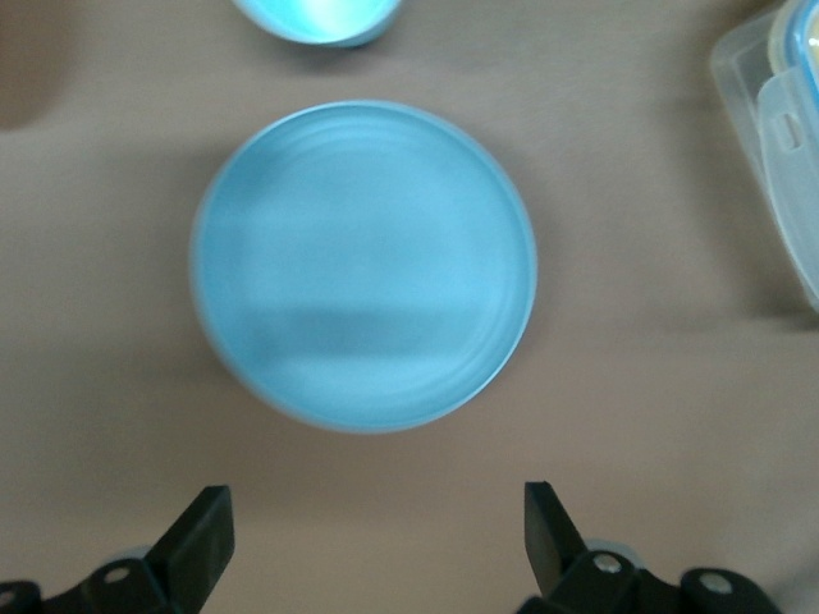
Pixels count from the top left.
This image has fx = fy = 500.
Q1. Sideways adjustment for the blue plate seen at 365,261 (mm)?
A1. left by 17

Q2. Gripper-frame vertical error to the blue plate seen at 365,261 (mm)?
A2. up by 72

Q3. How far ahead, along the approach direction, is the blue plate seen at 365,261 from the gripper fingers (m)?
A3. 0.156

